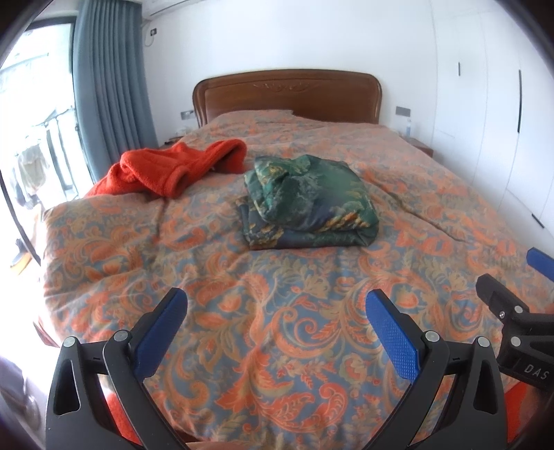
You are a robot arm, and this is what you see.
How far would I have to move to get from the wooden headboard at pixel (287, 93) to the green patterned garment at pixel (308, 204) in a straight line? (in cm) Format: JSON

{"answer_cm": 171.0}

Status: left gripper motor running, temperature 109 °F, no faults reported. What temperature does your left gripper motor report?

My left gripper motor reports a temperature of 109 °F.

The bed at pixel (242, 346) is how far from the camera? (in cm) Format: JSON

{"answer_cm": 26.3}

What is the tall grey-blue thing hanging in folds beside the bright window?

A curtain.

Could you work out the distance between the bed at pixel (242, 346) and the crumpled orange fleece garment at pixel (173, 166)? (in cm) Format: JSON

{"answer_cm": 59.1}

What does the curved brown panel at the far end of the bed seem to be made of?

It seems to be made of wood.

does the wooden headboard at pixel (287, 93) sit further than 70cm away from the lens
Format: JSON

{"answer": true}

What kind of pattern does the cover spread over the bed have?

It has a swirling, leafy pattern in orange and grey-blue.

